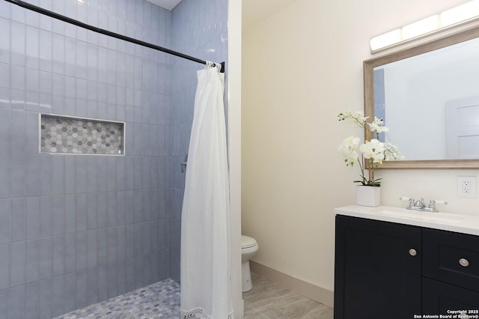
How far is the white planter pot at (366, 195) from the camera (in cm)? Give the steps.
Endpoints: (356, 195), (380, 195)
Physical span ≈ 17.1 cm
Span in the image = 380 - 356 = 24 px
Focal length ≈ 260 px
Distance = focal length × physical span / span in the image = 260 × 17.1 / 24 = 185.2 cm
